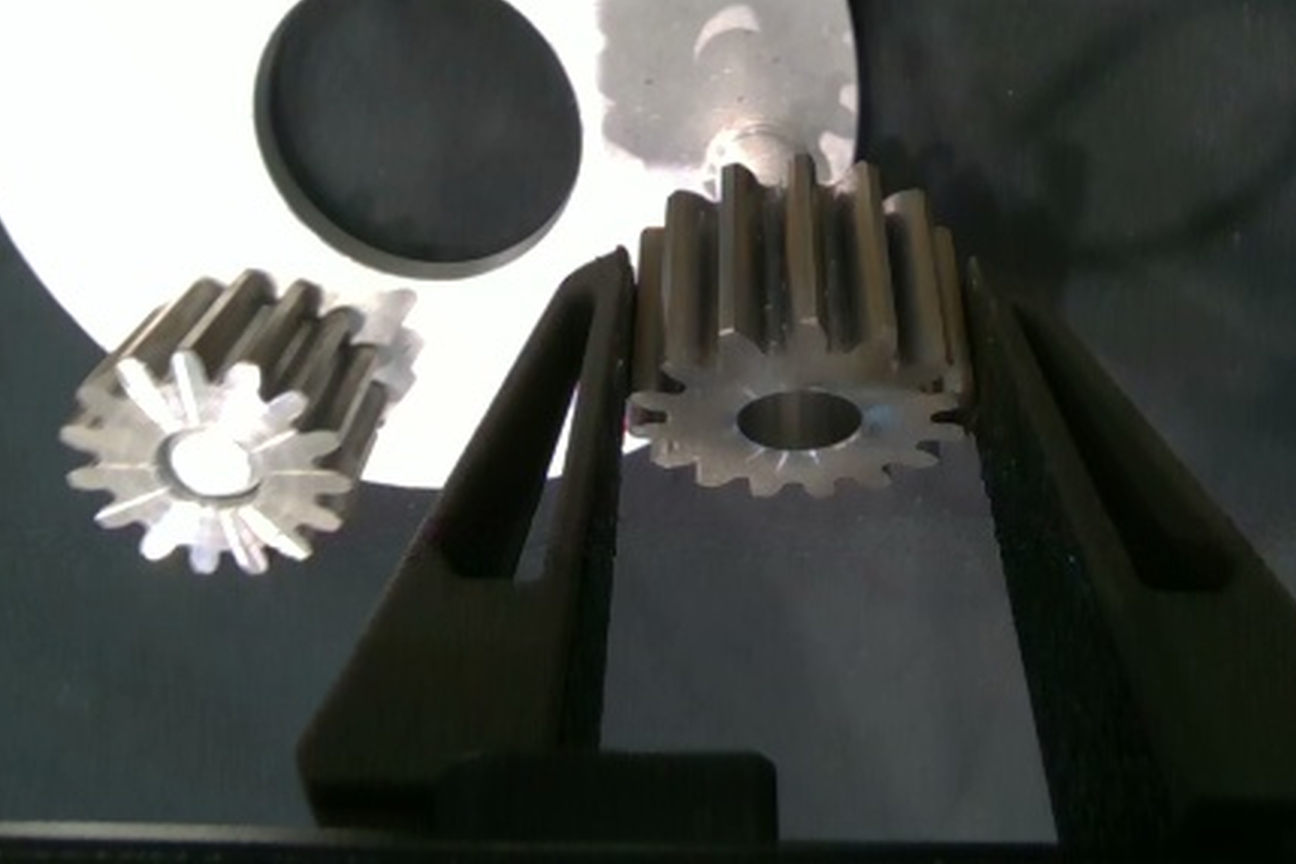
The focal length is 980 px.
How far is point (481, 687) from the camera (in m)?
0.069
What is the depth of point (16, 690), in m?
0.214
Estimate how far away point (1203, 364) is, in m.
0.194
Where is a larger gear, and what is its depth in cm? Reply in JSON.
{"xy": [805, 330], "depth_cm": 10.3}
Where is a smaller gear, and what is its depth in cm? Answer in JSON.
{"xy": [240, 397], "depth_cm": 14.0}
